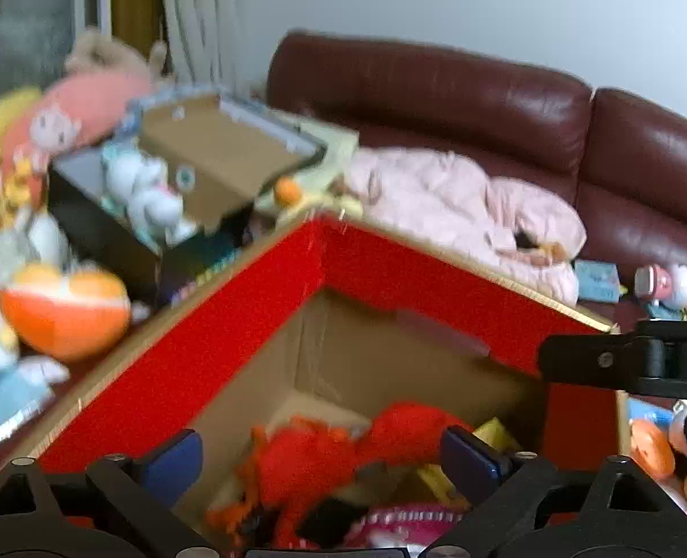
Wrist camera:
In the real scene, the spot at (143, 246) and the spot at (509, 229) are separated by 73cm, point to point.
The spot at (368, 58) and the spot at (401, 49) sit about 9cm from each other.
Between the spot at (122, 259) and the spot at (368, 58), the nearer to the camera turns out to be the spot at (122, 259).
